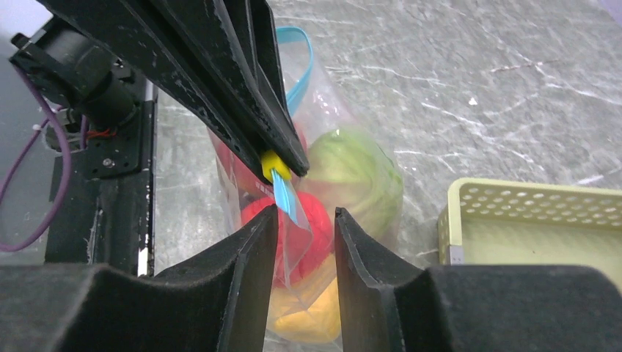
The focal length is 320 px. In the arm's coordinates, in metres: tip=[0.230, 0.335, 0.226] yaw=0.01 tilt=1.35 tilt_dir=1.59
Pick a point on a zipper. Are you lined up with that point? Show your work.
Zipper: at (284, 191)
Spot straight below the gripper: (321, 284)
Error right in the picture ~ -0.006 m
Error up in the picture ~ 0.000 m
Picture right, in the arm's axes = (cos(yaw), sin(yaw)) = (cos(0.01), sin(0.01)) = (1.000, 0.010)
Picture up, in the arm's axes = (-sin(yaw), cos(yaw)) = (-0.010, 1.000)
Move = error right * picture right + error up * picture up = -0.006 * (1.000, 0.010) + 0.000 * (-0.010, 1.000) = (-0.006, 0.000) m
Goal = tip + move = (0.230, 0.335) + (-0.006, 0.000) = (0.224, 0.335) m
Length of the move = sqrt((-0.006)**2 + 0.000**2) = 0.006 m
Lined up (within 0.02 m)? 0.006 < 0.02, so yes
